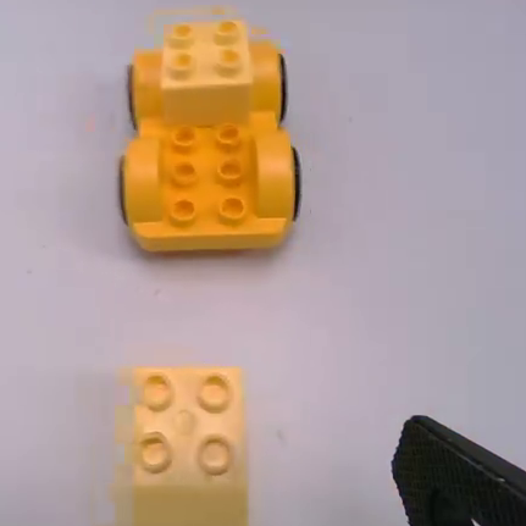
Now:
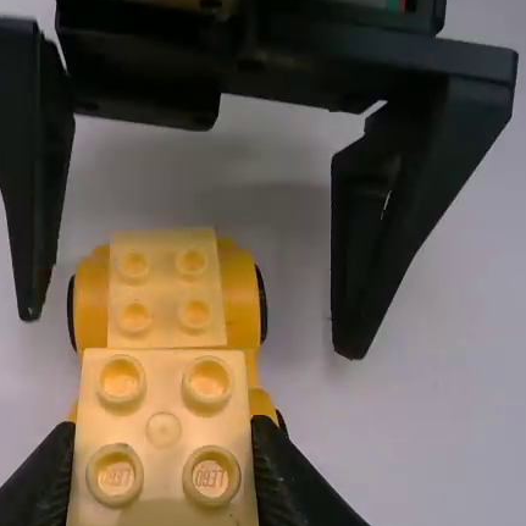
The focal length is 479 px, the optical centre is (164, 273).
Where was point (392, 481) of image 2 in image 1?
[387, 221]
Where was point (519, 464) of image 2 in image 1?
[495, 210]
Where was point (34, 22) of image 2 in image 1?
out of view
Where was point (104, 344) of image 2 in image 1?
[156, 98]
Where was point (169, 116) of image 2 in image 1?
out of view
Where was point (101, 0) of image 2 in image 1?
out of view
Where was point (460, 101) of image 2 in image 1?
out of view
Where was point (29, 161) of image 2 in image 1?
out of view
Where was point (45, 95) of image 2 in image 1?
out of view
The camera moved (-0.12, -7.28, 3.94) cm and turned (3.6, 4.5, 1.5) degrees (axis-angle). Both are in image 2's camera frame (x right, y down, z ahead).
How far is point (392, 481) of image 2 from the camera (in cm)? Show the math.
In image 1: (387, 221)
Lens distortion: small
Corrected for the turn = (387, 221) rotated by (-3.6, -4.5, -1.5) degrees = (341, 247)
Disparity in y = 247 - 481 = -234 px
Pixels from centre = 247 - 273 = -26 px
Depth = (focal length × move down - pixels from centre × move ahead) / disparity = (479 × (-7.28) - (-26) × 3.94) / (-234) = (-3487.12 - (-102.44)) / (-234) = -3384.68 / (-234) = 14.5 cm
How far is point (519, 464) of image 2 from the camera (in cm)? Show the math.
In image 1: (495, 210)
Lens distortion: too large to triangulate
Depth by eye ≈ 14.4 cm
